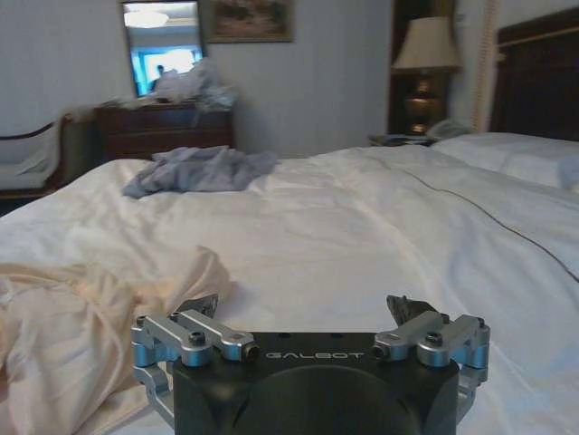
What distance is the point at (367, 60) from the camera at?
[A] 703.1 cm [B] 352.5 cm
[B] 352.5 cm
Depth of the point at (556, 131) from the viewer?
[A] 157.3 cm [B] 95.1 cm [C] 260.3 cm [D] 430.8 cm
[A] 157.3 cm
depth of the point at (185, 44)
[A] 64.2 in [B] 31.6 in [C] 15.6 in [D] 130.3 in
[D] 130.3 in
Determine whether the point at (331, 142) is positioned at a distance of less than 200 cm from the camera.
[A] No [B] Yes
[A] No
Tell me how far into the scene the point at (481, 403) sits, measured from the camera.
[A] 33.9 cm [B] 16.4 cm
[A] 33.9 cm
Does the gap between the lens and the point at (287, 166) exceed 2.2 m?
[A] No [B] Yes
[A] No
